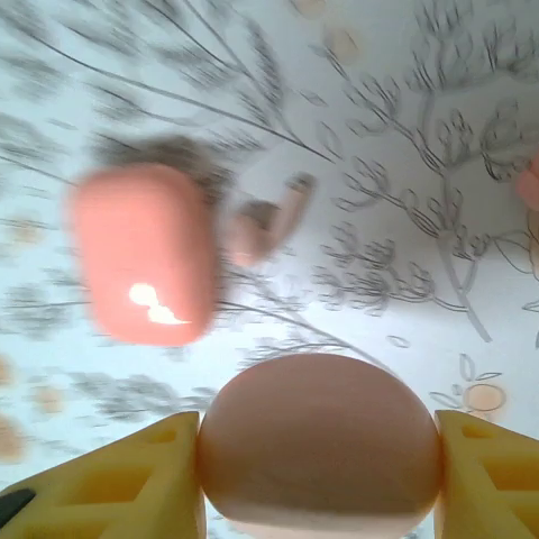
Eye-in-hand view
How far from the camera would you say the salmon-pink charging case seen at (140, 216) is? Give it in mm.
128 millimeters.
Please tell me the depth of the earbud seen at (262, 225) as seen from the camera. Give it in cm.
14.3 centimeters.
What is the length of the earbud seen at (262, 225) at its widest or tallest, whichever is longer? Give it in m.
0.036 meters.
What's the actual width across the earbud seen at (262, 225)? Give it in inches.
0.6 inches.
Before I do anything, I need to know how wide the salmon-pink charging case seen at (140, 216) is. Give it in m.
0.044 meters.
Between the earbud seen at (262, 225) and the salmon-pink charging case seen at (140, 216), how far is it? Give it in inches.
1.5 inches.
